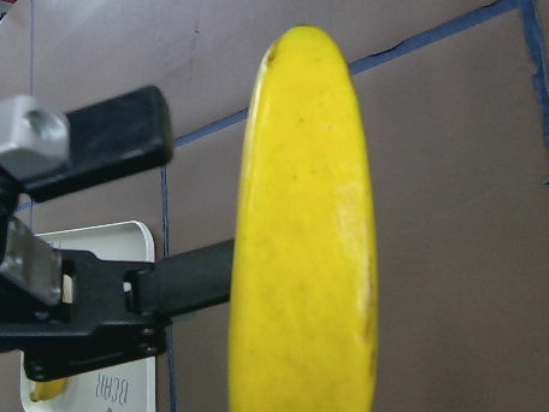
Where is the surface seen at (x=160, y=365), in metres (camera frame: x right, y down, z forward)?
(-0.122, 0.170, 0.600)

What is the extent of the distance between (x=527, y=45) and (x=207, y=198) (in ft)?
1.051

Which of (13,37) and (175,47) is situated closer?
(175,47)

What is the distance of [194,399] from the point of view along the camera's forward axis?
1.816ft

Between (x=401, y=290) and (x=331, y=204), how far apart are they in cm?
27.9

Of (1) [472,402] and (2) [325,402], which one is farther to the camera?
(1) [472,402]

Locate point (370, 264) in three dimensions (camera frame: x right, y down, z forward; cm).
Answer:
(2.1, 1.3, 12.4)

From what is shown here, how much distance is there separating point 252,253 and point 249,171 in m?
0.020

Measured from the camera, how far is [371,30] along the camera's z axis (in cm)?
41.3

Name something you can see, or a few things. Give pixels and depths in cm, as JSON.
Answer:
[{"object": "banana", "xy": [306, 245], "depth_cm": 12.5}]

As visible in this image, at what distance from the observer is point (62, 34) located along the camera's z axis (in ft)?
2.759

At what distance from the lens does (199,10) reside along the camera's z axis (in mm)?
575

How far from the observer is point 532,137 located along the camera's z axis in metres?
0.330

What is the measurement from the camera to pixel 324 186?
0.421ft

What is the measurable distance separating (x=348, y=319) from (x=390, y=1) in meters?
0.336

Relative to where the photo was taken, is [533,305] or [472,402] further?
[472,402]

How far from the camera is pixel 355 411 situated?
12.0cm

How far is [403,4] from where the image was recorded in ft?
1.293
